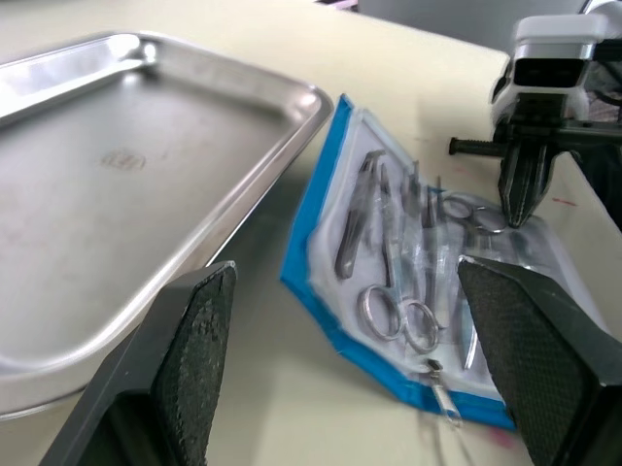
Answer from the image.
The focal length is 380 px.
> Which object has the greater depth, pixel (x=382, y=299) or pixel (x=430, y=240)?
Pixel (x=430, y=240)
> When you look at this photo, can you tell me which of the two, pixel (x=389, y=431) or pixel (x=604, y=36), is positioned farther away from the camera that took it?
Pixel (x=604, y=36)
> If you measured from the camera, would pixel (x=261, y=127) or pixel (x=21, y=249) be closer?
Pixel (x=21, y=249)
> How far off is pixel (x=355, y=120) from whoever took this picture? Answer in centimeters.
Roughly 21.5cm
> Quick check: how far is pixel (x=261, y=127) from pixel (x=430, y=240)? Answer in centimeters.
Roughly 16.0cm
